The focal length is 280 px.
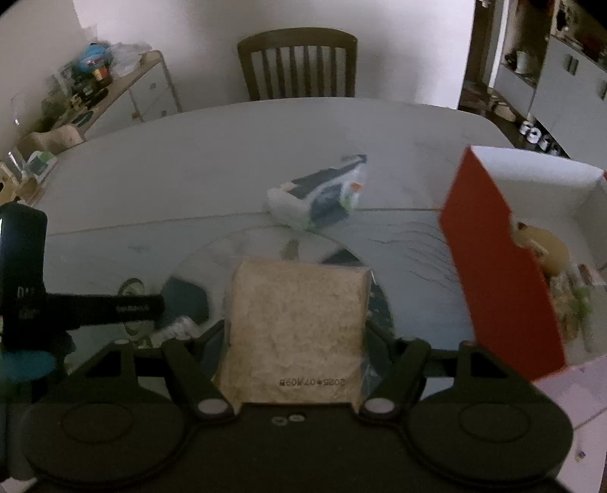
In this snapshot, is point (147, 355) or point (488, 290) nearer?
point (147, 355)

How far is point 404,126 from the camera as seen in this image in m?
0.412

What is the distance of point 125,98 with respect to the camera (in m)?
0.697

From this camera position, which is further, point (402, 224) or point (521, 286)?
point (402, 224)

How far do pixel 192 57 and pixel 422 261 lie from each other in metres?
1.185

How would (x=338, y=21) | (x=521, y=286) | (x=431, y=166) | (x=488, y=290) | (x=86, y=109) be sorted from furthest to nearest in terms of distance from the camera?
1. (x=338, y=21)
2. (x=86, y=109)
3. (x=431, y=166)
4. (x=488, y=290)
5. (x=521, y=286)

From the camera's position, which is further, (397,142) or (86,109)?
(86,109)

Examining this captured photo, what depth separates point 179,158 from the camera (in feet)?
1.359

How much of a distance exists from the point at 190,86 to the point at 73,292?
1.094m

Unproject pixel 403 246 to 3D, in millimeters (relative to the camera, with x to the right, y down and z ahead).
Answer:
(113, -12, 287)

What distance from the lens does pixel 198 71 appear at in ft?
3.136

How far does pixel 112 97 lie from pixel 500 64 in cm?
310.4

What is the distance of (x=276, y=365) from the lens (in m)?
0.123

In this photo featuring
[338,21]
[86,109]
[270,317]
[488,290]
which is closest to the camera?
[270,317]

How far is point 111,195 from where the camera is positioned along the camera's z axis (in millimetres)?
390

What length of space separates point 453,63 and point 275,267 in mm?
1284

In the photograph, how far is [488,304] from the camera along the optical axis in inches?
8.03

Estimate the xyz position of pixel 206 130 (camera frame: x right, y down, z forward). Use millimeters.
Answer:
(-165, -230, 453)

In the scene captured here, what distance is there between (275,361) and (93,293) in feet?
0.996

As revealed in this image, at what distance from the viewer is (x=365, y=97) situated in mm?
1065

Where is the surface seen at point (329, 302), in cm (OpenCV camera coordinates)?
(1.6, 2.2, 14.0)

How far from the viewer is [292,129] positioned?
1.389ft

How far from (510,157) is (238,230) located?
1.026ft
